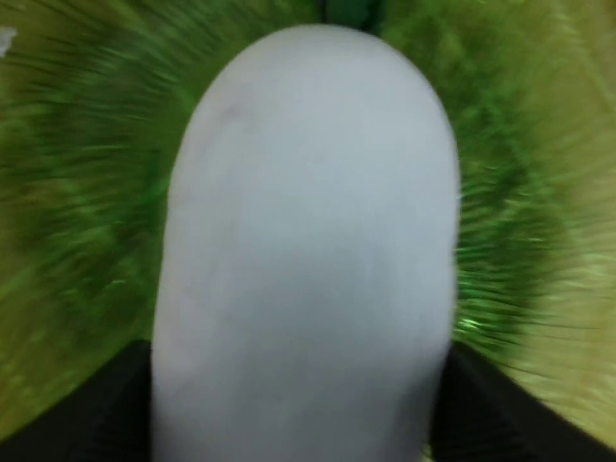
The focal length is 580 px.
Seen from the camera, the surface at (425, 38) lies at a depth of 0.224 m.
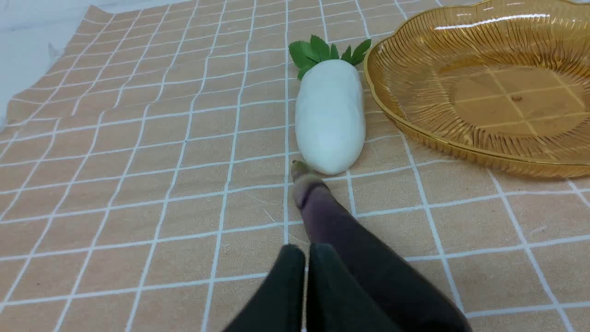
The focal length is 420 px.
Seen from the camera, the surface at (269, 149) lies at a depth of 0.353 m.
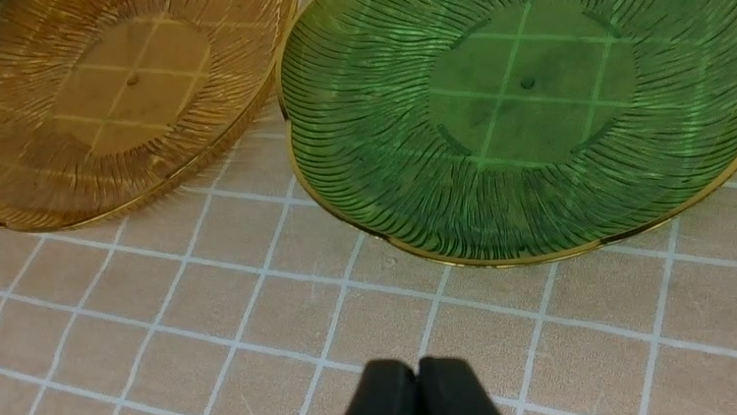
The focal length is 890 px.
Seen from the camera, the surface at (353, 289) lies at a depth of 0.433 m.
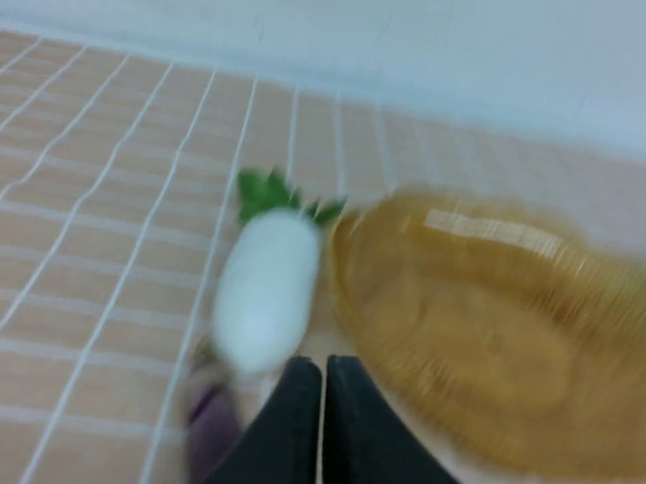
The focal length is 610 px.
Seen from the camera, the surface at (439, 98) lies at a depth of 0.755 m.
